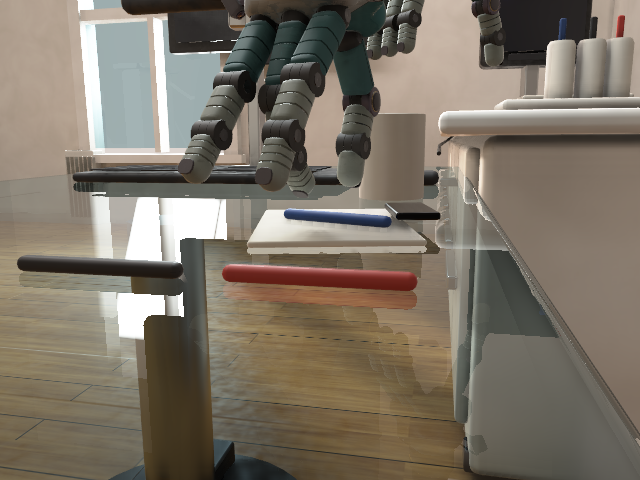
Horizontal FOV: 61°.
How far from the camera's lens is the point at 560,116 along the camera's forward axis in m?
1.102

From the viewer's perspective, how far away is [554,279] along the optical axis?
1238 mm

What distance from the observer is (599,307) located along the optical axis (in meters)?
1.228

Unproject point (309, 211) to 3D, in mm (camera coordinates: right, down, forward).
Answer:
(-11, -31, 588)

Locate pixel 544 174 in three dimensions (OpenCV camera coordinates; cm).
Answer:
(49.6, -14.5, 120.2)

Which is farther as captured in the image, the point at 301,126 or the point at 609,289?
the point at 609,289

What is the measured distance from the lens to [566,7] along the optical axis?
2.354 meters

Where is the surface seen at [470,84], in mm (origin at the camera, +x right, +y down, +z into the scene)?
(1273, -1315, 4600)

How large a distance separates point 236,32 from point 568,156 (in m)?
4.034

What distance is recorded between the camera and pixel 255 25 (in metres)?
0.504

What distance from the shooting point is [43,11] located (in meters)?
5.311

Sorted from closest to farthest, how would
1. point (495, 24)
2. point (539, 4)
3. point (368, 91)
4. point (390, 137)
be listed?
point (368, 91)
point (390, 137)
point (495, 24)
point (539, 4)

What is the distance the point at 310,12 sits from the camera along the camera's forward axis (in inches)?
19.12

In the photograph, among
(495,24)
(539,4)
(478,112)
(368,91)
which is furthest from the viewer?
(539,4)

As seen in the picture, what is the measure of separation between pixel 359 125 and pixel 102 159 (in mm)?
5236

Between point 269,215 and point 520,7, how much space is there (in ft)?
7.297

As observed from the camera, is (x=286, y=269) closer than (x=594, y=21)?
Yes

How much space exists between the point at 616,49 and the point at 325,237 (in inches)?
45.44

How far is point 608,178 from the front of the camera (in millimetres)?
1176

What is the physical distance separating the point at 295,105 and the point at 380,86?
4.537 m

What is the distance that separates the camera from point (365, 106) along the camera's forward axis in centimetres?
62.0

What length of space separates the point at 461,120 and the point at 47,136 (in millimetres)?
5438

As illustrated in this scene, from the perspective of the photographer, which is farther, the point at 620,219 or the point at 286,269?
the point at 620,219
